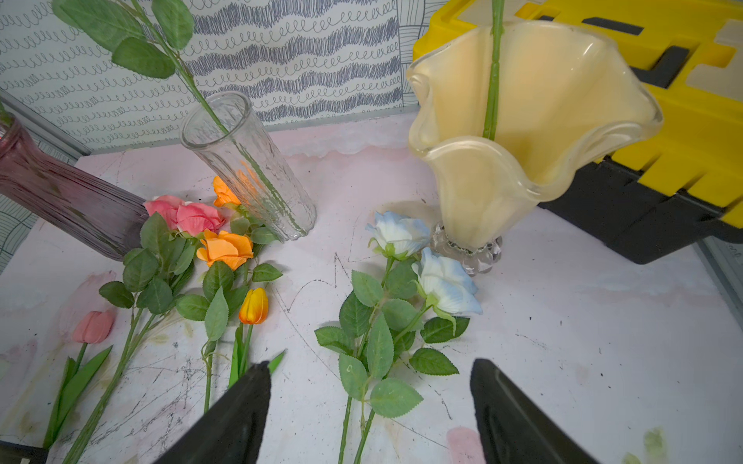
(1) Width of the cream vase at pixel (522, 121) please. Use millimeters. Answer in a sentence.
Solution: Measured across, the cream vase at pixel (522, 121) comes to 134mm.
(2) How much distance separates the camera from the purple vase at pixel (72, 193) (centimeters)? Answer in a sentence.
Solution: Relative to the camera, the purple vase at pixel (72, 193) sits at a depth of 35.0cm.
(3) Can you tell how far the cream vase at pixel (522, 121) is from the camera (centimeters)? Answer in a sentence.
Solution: Looking through the camera, the cream vase at pixel (522, 121) is about 22.8cm away.
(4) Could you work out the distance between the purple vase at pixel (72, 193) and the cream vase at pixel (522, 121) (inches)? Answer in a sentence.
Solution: The straight-line distance between the purple vase at pixel (72, 193) and the cream vase at pixel (522, 121) is 21.7in.
